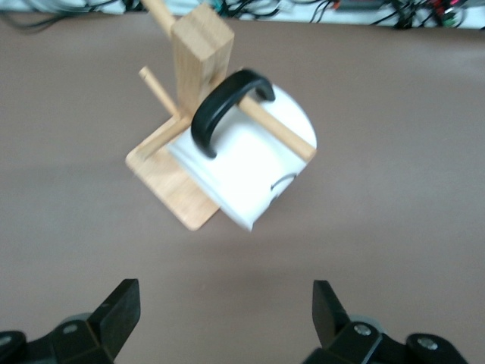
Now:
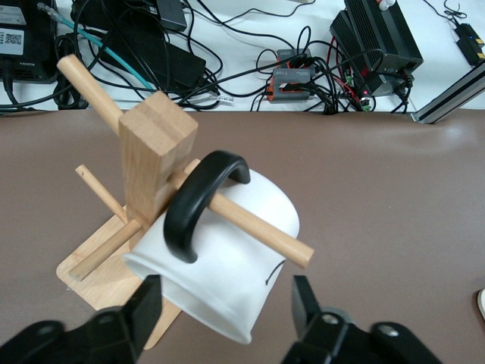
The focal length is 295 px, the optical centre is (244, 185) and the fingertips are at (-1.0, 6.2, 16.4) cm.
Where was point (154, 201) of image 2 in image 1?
[198, 101]
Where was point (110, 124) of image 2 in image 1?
[164, 31]
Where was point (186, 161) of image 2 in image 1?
[225, 68]
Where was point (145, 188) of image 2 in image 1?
[192, 89]
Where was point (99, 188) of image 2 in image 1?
[158, 88]
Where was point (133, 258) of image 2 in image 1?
[173, 149]
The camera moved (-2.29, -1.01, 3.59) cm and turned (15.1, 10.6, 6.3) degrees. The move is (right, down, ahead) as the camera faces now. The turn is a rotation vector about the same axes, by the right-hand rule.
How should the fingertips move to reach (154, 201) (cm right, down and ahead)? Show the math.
In image 1: (198, 101)
Lens distortion: small
Without the rotation = (198, 101) rotated by (-15.1, -10.6, -6.3) degrees = (137, 187)
Parallax in x = 137 - 154 = -17 px
Pixels from centre = 137 - 244 = -107 px
Depth = (focal length * move right - pixels from centre * move ahead) / parallax = (295 * (-2.29) - (-107) * 3.59) / (-17) = (-675.55 - (-384.13)) / (-17) = -291.42 / (-17) = 17.1 cm
Right of the camera = (x - centre x) * depth / focal length = (154 - 244) * 17.1 / 295 = -5.2 cm
Down from the camera = (y - centre y) * depth / focal length = (201 - 185) * 17.1 / 295 = 0.9 cm
From the fingertips = (right, down, depth) - fingertips = (-5.2, 0.9, 17.1) - (-1.0, 6.2, 16.4) = (-4.2, -5.3, 0.7) cm
Between the fingers? no
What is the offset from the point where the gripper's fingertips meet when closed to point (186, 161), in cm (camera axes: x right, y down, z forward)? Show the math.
In image 1: (225, 68)
Lens distortion: small
Without the rotation = (225, 68) rotated by (-15.1, -10.6, -6.3) degrees = (163, 155)
Parallax in x = 163 - 186 = -23 px
Pixels from centre = 163 - 244 = -81 px
Depth = (focal length * move right - pixels from centre * move ahead) / parallax = (295 * (-2.29) - (-81) * 3.59) / (-23) = (-675.55 - (-290.79)) / (-23) = -384.76 / (-23) = 16.7 cm
Right of the camera = (x - centre x) * depth / focal length = (186 - 244) * 16.7 / 295 = -3.3 cm
Down from the camera = (y - centre y) * depth / focal length = (161 - 185) * 16.7 / 295 = -1.4 cm
From the fingertips = (right, down, depth) - fingertips = (-3.3, -1.4, 16.7) - (-1.0, 6.2, 16.4) = (-2.3, -7.6, 0.3) cm
Between the fingers? no
